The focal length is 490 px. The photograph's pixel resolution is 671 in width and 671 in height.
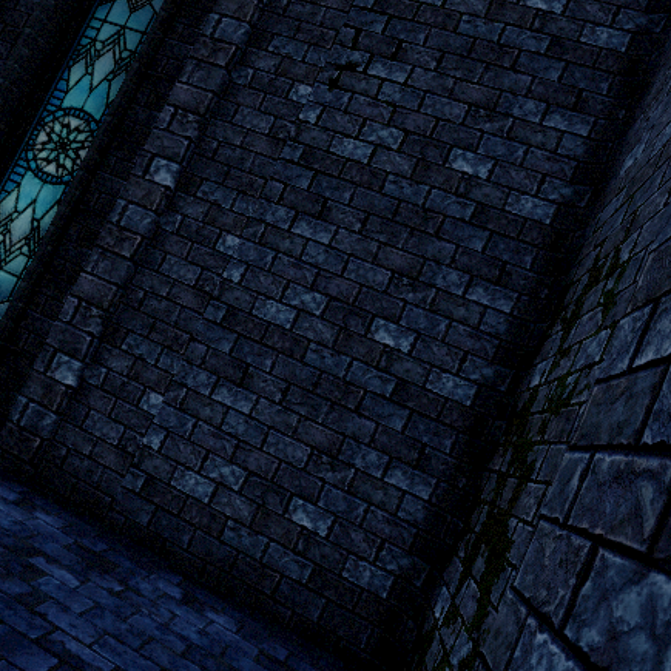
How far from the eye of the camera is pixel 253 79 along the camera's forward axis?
4605 mm

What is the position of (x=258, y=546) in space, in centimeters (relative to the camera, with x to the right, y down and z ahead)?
(-61, 165, 368)

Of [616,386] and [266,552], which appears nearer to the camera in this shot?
[616,386]

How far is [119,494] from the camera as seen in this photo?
3855 millimetres

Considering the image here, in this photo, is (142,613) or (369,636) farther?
(369,636)

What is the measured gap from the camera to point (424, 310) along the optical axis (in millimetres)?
3994

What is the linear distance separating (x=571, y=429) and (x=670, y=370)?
136 cm

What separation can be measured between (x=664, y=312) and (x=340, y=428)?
2.90 m

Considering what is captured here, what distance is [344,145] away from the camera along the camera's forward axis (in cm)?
438

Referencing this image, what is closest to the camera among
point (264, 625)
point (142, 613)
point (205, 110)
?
point (142, 613)

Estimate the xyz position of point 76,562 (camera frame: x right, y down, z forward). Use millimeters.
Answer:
(-1713, 1498, 3015)

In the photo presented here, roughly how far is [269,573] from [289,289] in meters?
2.26

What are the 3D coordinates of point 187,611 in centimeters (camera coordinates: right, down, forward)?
(-99, 184, 308)

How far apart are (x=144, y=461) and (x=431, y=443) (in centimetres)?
232

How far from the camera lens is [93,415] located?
13.2 ft

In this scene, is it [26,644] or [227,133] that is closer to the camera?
[26,644]

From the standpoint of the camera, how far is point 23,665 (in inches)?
76.9

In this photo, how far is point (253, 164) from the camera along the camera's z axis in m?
4.42

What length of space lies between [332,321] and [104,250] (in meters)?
2.14

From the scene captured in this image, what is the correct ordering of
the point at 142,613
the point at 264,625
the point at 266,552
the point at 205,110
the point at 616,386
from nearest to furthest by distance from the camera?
1. the point at 616,386
2. the point at 142,613
3. the point at 264,625
4. the point at 266,552
5. the point at 205,110

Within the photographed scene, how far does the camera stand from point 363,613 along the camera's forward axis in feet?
11.5

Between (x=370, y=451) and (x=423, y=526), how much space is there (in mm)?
665

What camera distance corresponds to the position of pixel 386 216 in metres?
4.20
